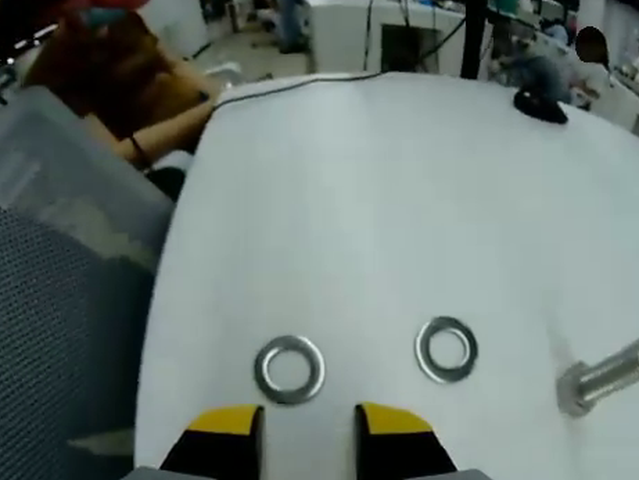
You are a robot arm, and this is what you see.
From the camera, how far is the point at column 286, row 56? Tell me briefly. Around 295.1 cm.
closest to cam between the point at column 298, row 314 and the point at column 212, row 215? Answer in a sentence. That's the point at column 298, row 314.
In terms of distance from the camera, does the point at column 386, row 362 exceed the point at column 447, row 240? no
